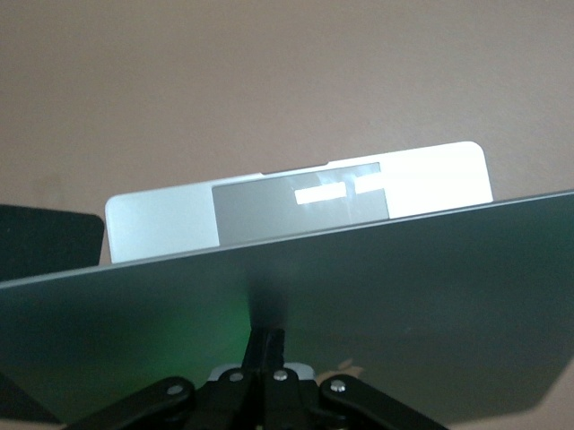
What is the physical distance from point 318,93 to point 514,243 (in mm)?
196

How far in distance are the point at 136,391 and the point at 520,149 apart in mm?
325

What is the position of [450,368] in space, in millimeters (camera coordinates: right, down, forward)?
(93, 87, 200)

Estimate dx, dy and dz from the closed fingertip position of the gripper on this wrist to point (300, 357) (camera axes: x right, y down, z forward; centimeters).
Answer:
(1.6, 0.8, 1.0)

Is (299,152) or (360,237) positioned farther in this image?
(299,152)

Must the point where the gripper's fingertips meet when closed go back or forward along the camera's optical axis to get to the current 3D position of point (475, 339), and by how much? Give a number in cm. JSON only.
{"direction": "forward", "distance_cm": 1.9}

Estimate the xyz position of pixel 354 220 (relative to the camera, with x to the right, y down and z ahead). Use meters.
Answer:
(0.051, 0.001, 0.272)

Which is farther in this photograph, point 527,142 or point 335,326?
point 527,142

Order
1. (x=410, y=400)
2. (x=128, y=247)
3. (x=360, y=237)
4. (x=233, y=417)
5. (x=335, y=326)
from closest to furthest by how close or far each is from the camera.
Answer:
(x=233, y=417), (x=360, y=237), (x=335, y=326), (x=410, y=400), (x=128, y=247)

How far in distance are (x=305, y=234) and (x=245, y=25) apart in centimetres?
23.6

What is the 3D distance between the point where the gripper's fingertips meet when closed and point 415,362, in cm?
8.5

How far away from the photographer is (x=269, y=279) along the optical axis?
142mm

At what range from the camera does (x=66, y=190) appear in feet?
0.910

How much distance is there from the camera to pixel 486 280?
0.154m

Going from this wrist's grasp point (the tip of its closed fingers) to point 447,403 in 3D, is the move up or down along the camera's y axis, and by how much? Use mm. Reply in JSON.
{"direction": "down", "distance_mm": 61}

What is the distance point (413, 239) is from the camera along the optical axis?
0.137m

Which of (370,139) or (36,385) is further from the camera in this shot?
(370,139)

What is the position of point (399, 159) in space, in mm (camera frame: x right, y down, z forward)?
(88, -48, 279)

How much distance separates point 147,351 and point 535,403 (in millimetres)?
274

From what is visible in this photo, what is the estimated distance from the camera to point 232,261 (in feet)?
0.443

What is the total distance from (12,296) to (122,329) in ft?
0.140

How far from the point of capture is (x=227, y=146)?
0.282 metres

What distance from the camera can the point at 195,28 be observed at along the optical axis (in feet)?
0.953

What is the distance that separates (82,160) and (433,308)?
0.911 feet

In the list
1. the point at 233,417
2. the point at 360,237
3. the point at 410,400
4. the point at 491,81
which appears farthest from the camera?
the point at 491,81

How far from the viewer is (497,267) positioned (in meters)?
0.150

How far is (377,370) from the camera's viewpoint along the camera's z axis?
19.0 cm
